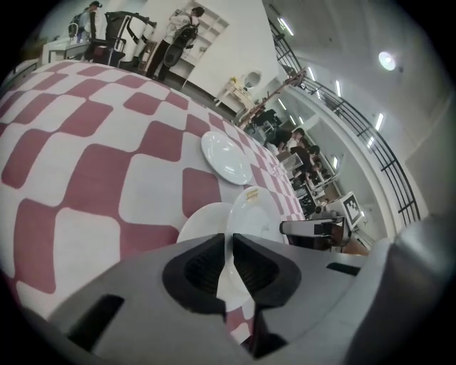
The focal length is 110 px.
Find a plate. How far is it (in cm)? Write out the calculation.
Pixel: (224, 155)
Endpoints: (203, 135), (249, 180)
Span in the image = sqrt((249 - 203)**2 + (180 - 135)**2) = 64 px
Physical span ~ 15.1 cm
Distance = focal length * physical span / span in the image = 110 * 15.1 / 64 = 26.0 cm
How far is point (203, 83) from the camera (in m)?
2.374
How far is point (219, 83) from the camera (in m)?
2.476
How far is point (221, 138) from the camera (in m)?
0.279
